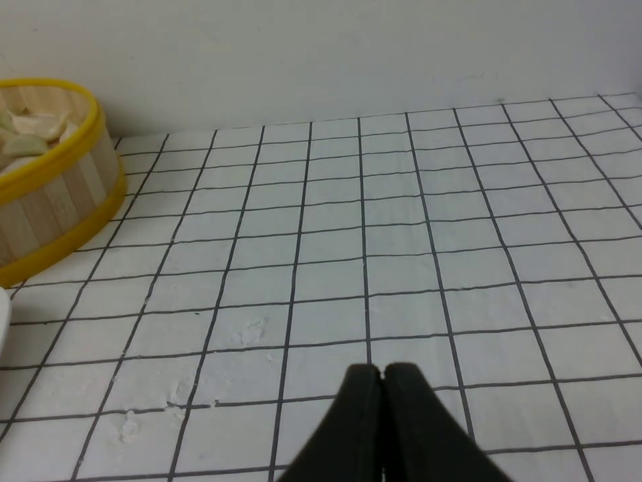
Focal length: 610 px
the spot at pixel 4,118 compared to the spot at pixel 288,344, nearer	spot at pixel 288,344
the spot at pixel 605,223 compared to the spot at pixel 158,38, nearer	spot at pixel 605,223
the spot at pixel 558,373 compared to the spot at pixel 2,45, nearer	spot at pixel 558,373
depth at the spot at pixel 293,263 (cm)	41.3
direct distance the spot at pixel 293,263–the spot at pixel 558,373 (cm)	18.6
